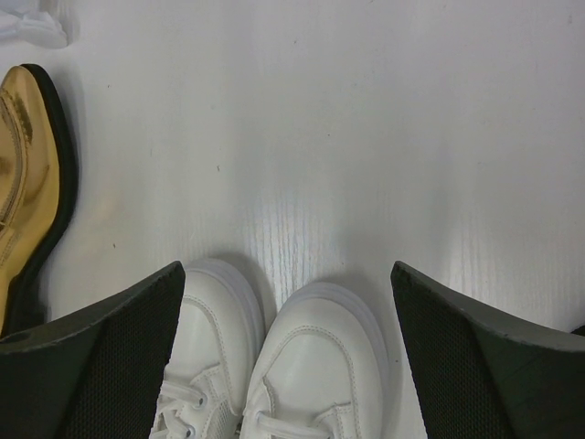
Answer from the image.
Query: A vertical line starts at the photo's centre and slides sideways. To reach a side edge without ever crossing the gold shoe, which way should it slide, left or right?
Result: Right.
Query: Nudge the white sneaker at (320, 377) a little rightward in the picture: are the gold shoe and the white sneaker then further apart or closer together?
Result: Further apart.
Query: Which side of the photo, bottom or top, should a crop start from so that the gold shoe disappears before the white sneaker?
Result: Top.
